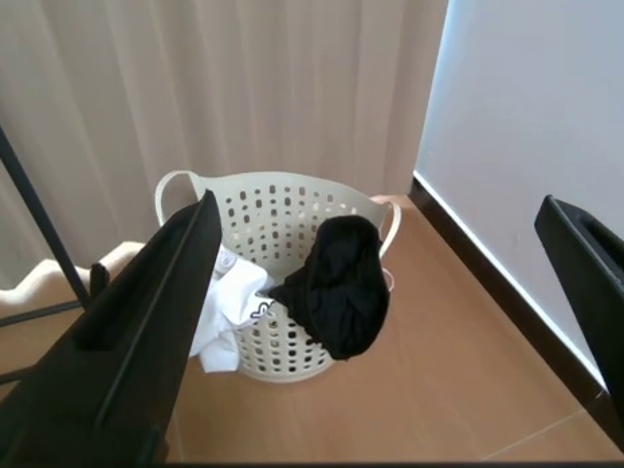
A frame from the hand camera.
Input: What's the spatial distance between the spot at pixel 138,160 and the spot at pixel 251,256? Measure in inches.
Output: 13.7 inches
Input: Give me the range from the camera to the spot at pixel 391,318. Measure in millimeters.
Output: 1094 millimeters
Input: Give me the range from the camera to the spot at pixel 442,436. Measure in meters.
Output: 0.880 meters
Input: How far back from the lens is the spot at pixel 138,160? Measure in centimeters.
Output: 105.4 centimeters
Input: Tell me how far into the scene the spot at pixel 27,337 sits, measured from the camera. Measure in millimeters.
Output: 1071 millimeters
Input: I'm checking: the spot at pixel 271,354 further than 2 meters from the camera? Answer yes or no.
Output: No
